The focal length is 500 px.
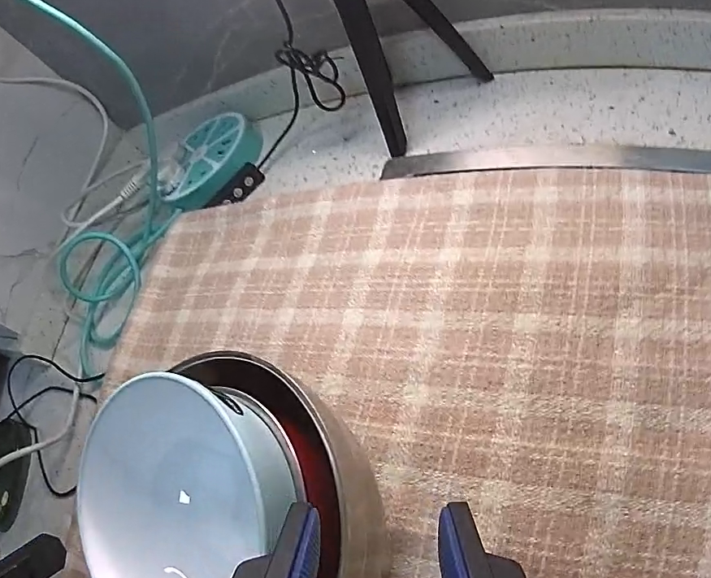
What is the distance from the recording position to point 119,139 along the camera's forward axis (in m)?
0.589

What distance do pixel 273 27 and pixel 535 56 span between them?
8.93 inches

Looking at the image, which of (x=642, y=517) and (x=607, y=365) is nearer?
(x=642, y=517)

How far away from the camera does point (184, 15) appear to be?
0.414 metres

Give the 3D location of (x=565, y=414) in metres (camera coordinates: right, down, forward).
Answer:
(0.089, 0.050, 0.193)

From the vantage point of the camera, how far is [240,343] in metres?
0.306

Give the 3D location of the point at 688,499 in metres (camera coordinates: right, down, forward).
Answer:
(0.129, 0.075, 0.150)

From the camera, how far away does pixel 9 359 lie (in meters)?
0.553

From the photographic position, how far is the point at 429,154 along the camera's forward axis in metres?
0.361

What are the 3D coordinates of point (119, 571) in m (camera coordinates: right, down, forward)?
(-0.100, 0.110, 0.166)

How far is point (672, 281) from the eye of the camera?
19.8cm

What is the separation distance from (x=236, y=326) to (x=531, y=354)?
7.28 inches

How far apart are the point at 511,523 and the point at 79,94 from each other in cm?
64.6

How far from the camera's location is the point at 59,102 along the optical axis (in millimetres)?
513

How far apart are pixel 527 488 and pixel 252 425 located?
0.114 m

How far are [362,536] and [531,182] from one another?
0.205 meters

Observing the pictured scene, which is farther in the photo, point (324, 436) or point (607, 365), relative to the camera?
point (607, 365)

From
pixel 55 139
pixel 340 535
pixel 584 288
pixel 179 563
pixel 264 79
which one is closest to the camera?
pixel 340 535

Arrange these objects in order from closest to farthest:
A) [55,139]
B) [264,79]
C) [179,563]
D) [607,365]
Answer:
[179,563], [607,365], [264,79], [55,139]

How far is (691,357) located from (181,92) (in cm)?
53.8

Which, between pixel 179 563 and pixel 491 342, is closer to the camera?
pixel 179 563

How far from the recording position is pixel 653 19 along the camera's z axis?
27.7cm

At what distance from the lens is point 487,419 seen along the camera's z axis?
0.685 feet
